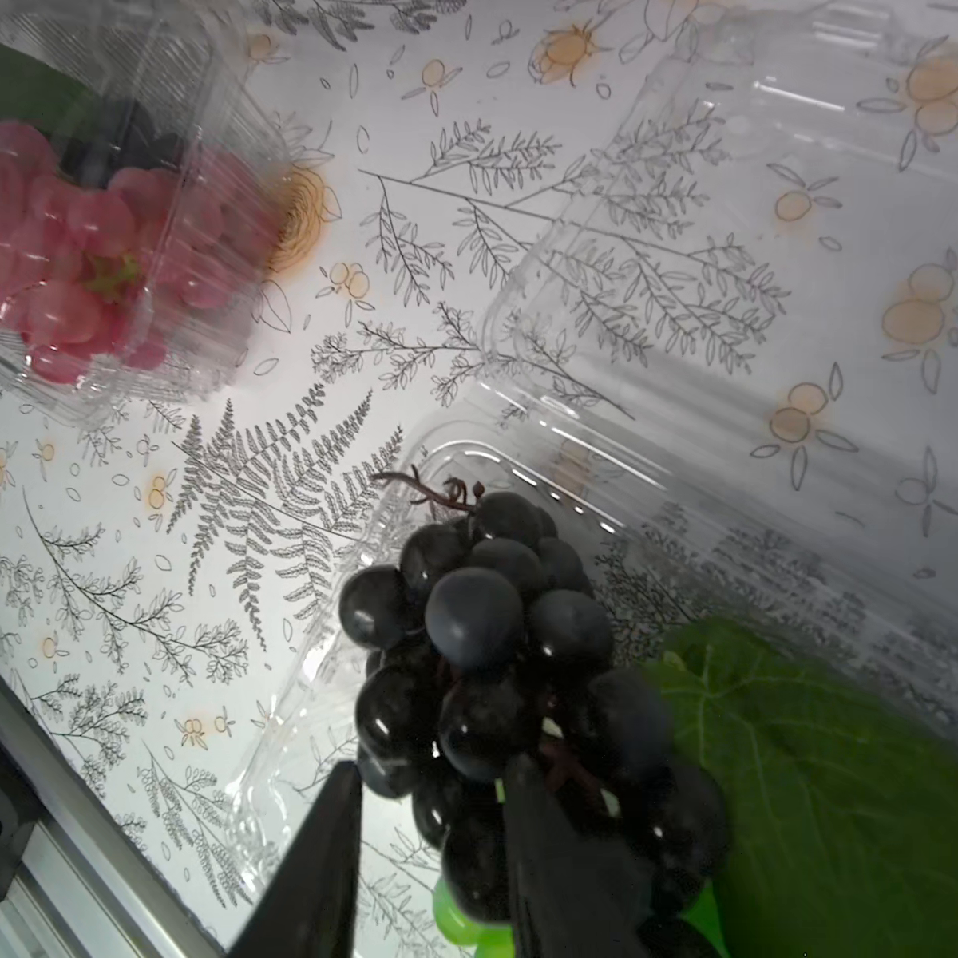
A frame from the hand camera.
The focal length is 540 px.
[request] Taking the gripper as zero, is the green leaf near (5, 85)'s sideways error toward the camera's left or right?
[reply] left
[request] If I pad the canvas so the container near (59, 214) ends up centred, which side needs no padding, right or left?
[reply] right
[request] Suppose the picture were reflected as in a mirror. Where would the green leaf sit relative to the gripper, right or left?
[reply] right
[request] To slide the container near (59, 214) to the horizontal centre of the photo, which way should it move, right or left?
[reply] right
